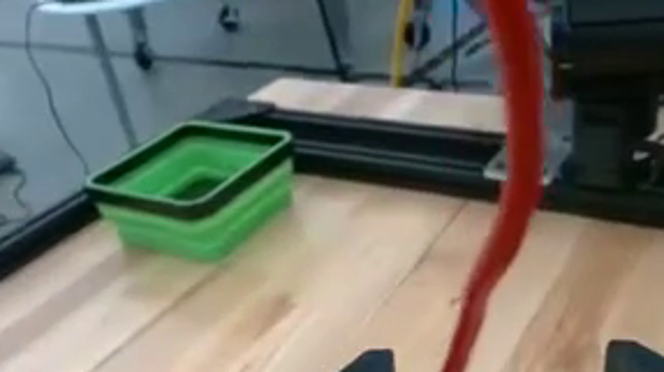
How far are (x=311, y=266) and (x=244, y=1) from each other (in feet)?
12.856

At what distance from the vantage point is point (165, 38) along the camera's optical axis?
3887 millimetres

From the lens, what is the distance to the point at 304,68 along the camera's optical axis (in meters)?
3.216

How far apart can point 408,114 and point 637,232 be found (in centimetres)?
28.3

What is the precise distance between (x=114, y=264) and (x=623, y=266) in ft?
1.165

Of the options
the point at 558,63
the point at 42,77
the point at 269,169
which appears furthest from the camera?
the point at 42,77

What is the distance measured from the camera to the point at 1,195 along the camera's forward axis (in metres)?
2.593

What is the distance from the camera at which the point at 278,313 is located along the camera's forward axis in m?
0.474

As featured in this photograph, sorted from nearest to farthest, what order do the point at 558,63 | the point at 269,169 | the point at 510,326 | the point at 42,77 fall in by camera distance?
the point at 510,326 → the point at 558,63 → the point at 269,169 → the point at 42,77

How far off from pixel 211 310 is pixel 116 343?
5.9cm

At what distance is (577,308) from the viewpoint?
0.424 metres

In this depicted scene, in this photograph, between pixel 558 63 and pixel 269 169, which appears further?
pixel 269 169

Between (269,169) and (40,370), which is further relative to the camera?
(269,169)

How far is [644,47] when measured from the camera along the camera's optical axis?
1.413 feet

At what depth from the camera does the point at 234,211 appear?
1.773 feet

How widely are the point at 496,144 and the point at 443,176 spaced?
0.058 metres

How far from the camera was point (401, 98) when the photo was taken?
29.63 inches

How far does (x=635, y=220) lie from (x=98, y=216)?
0.414 m

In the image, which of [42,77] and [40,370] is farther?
[42,77]

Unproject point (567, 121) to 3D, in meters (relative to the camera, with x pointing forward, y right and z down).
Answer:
(0.548, 0.177, -0.049)

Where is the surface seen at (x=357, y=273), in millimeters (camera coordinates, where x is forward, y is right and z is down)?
(496, 18, 59)

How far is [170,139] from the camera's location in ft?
2.080

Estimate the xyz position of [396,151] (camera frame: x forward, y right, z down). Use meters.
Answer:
(0.624, 0.056, -0.028)
